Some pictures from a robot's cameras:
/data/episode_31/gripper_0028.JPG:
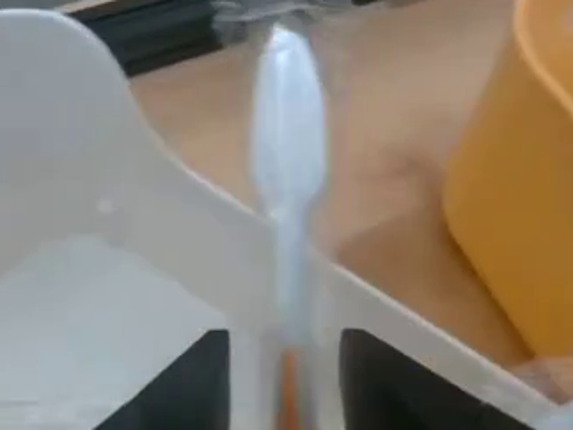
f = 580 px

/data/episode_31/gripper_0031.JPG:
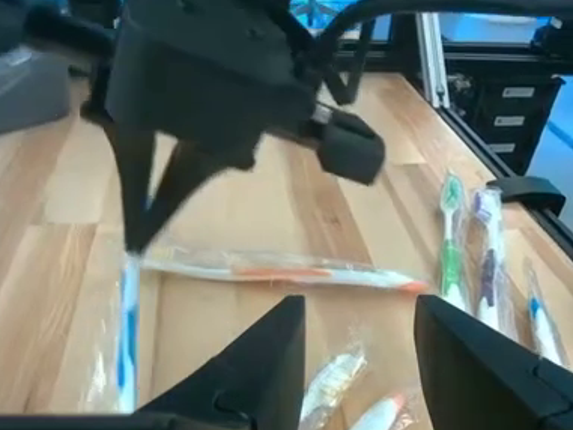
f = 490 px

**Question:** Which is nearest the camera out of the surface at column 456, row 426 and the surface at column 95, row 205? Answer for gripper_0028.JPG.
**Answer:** The surface at column 456, row 426

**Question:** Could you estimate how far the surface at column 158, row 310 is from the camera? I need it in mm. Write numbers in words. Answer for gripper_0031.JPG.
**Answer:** Two hundred seventy-five millimetres

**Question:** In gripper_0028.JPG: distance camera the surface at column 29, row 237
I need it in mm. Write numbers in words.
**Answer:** One hundred sixty-six millimetres

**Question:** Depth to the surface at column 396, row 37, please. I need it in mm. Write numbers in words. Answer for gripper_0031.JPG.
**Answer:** Five hundred ninety-five millimetres

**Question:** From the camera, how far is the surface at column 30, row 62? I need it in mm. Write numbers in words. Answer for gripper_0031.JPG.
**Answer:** Four hundred forty-three millimetres

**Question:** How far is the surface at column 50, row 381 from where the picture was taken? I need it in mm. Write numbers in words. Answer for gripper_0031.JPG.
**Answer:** Two hundred thirty-six millimetres

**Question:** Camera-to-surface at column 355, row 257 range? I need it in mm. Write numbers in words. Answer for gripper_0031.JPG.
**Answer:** Three hundred eighteen millimetres

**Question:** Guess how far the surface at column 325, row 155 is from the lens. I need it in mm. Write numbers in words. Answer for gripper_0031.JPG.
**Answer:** Two hundred sixteen millimetres

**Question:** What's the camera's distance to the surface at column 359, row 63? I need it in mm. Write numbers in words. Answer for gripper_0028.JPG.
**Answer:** Two hundred forty millimetres

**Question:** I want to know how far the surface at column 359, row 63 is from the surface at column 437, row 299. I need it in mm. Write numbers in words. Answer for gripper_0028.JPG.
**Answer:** One hundred five millimetres

